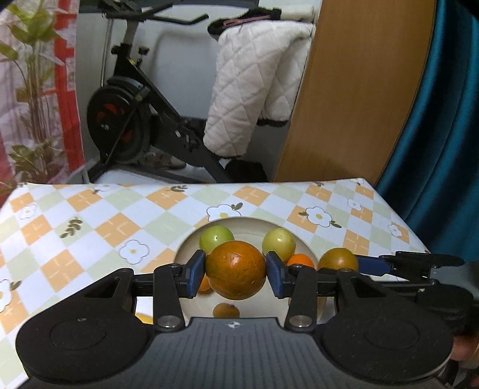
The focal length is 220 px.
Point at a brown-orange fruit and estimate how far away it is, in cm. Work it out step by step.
Position in the image: (236, 270)
Edge pixels: (236, 240), (236, 300)
Apparent span = 300 - 240 = 60 px
True span ≈ 4.0 cm
Distance = focal length · true span / apparent span = 220 · 4.0 / 60 = 14.7 cm
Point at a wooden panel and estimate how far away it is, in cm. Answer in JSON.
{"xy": [353, 89], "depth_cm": 45.6}
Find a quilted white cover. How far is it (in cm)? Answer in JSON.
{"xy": [251, 83], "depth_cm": 61.5}
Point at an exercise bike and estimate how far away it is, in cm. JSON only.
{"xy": [134, 113], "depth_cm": 95.9}
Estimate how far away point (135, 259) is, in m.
0.274
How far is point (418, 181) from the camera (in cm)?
47.2
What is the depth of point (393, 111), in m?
0.450
